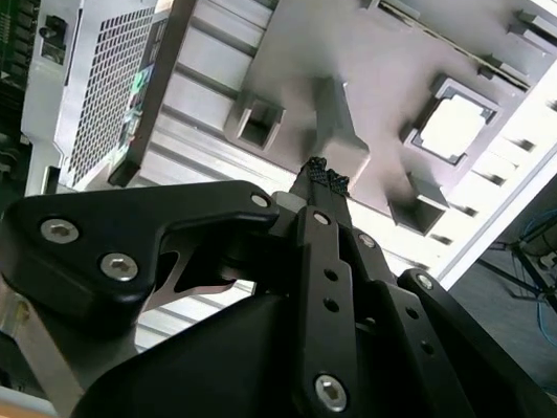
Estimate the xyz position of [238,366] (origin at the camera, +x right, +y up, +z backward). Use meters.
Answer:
(-0.007, -0.026, -0.068)

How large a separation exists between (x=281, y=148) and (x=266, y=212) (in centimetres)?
27.4

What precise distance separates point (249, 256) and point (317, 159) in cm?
7.3

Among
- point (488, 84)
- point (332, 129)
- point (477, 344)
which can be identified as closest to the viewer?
point (477, 344)

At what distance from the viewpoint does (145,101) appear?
13.89 inches

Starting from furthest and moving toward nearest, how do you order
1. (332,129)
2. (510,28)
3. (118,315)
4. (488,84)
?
(488,84), (510,28), (332,129), (118,315)

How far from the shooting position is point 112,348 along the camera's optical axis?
0.071 metres

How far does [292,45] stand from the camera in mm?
336

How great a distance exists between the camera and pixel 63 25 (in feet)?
0.594

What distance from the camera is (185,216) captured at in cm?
9.4

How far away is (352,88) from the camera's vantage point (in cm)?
34.9

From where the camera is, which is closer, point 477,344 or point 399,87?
point 477,344

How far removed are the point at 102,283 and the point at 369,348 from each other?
0.054m

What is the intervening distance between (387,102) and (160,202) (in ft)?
0.980

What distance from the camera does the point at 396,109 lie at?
356 millimetres

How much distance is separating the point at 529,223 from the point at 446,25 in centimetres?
128.3

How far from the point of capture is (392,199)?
401mm

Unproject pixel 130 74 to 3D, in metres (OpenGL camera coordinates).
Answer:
(-0.102, 0.093, -0.290)

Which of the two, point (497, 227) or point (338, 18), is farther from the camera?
point (497, 227)

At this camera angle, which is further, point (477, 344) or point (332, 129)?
point (332, 129)

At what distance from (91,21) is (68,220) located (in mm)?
151

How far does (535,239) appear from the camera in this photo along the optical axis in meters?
1.366

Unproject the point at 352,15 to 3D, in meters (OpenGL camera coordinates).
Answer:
(0.057, 0.150, -0.322)
